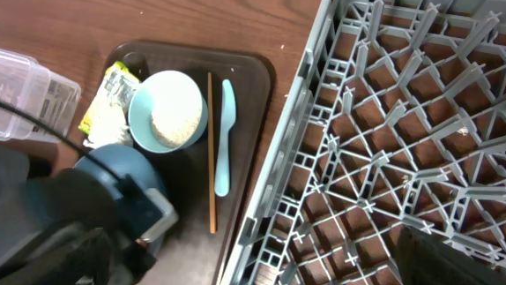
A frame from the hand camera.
Input: Can you tell me how I should move the hand, sideways, vertically and forward or back, to get to the dark brown serving tray at [181, 276]?
Output: Left 10.9cm, then down 26.9cm, then forward 22.3cm
Input: fingertips to the light blue utensil at [227, 103] under 60cm? True or false?
Output: True
